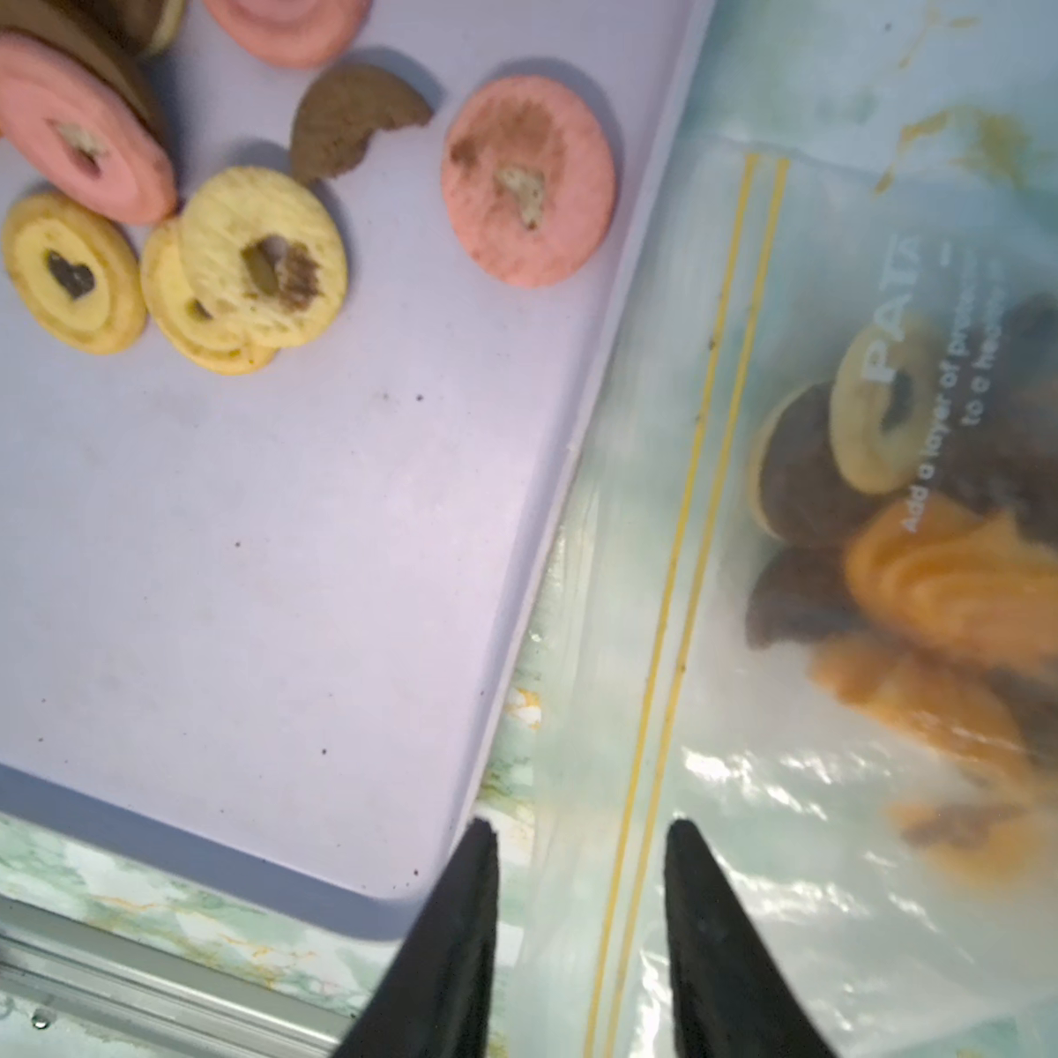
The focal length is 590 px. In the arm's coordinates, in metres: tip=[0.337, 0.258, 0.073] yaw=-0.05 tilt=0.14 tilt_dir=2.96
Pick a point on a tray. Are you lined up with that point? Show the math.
Tray: pixel (140, 597)
Where the gripper would land: (601, 618)
Error right in the picture ≈ -0.135 m
Error up in the picture ≈ -0.008 m (as if seen from straight overhead; perspective puts the point's pixel above the landing spot)
Picture right, in the arm's axes = (cos(yaw), sin(yaw)) = (cos(-0.05), sin(-0.05)) = (0.999, -0.050)
Picture up, in the arm's axes = (-sin(yaw), cos(yaw)) = (0.050, 0.999)
Move = error right × picture right + error up × picture up = -0.135 × (0.999, -0.050) + (-0.008) × (0.050, 0.999) = (-0.135, -0.001) m
New position = tip + move = (0.337, 0.258) + (-0.135, -0.001) = (0.202, 0.257) m
Length of the move = √((-0.135)² + (-0.001)²) = 0.135 m
Lined up (within 0.02 m)? 0.135 ≥ 0.02, so no
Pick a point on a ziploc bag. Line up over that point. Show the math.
Ziploc bag: pixel (893, 438)
Where the gripper would land: (601, 618)
Error right in the picture ≈ 0.057 m
Error up in the picture ≈ 0.050 m
Picture right, in the arm's axes = (cos(yaw), sin(yaw)) = (cos(-0.05), sin(-0.05)) = (0.999, -0.050)
Picture up, in the arm's axes = (-sin(yaw), cos(yaw)) = (0.050, 0.999)
Move = error right × picture right + error up × picture up = 0.057 × (0.999, -0.050) + 0.050 × (0.050, 0.999) = (0.059, 0.047) m
New position = tip + move = (0.337, 0.258) + (0.059, 0.047) = (0.396, 0.305) m
Length of the move = √(0.059² + 0.047²) = 0.075 m
Lined up already (within 0.02 m)? 0.075 ≥ 0.02, so no
